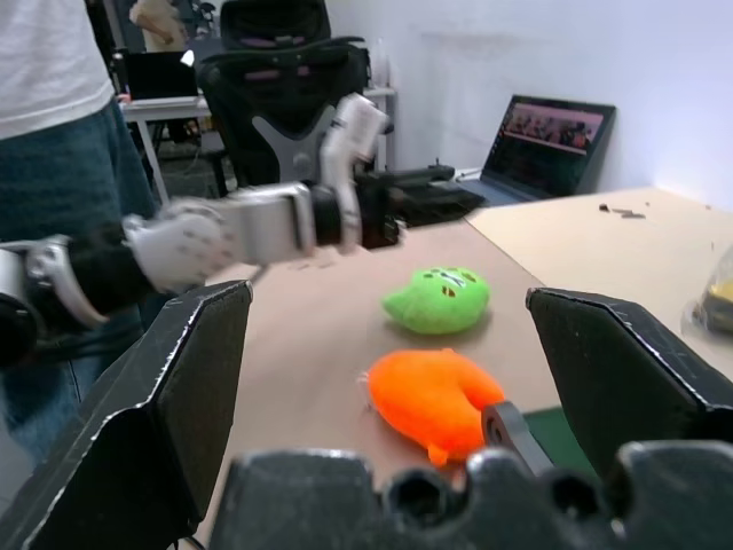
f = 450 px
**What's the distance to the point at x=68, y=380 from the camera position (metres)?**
Its depth is about 0.665m.

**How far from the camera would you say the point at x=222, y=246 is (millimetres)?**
Close to 326mm.

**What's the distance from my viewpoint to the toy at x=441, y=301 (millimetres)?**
About 413mm from the camera.

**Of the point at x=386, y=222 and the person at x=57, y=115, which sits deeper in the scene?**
Looks like the person at x=57, y=115.

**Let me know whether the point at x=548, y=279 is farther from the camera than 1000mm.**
no

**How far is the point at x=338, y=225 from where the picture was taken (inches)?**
Its depth is about 13.7in.

